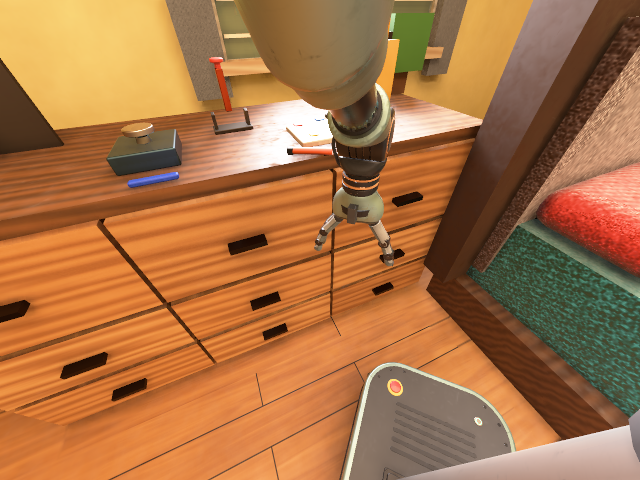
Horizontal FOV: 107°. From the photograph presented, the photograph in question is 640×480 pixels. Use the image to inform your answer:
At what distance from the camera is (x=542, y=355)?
842 millimetres

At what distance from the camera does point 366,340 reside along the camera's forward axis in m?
1.114

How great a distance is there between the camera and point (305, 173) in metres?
0.621

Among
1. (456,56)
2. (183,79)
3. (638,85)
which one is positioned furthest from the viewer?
(456,56)

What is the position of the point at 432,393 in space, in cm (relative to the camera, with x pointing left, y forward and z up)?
(-35.0, 73.7, -47.7)

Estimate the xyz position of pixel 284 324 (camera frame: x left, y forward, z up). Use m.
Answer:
(0.150, 1.001, -0.357)

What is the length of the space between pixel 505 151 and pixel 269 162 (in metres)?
0.673

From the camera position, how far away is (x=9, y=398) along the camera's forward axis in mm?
671

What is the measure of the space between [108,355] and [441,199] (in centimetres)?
122.3

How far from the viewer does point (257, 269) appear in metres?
0.741

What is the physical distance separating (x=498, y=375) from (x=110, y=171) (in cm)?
151.3

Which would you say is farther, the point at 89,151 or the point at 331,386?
the point at 331,386

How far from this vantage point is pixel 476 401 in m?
0.720

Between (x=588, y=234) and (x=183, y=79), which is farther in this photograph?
(x=183, y=79)

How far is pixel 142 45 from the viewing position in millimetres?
1207

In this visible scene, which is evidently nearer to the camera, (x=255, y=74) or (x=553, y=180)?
(x=553, y=180)

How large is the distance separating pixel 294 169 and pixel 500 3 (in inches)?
96.86

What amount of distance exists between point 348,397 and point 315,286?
1.533 ft

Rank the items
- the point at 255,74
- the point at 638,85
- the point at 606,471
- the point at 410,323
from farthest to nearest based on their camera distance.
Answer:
the point at 255,74 → the point at 410,323 → the point at 638,85 → the point at 606,471

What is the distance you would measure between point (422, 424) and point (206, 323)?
28.90 inches

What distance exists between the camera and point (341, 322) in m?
1.182

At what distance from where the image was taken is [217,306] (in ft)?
2.542

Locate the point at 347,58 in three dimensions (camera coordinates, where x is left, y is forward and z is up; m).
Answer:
(-0.014, 0.118, 0.090)
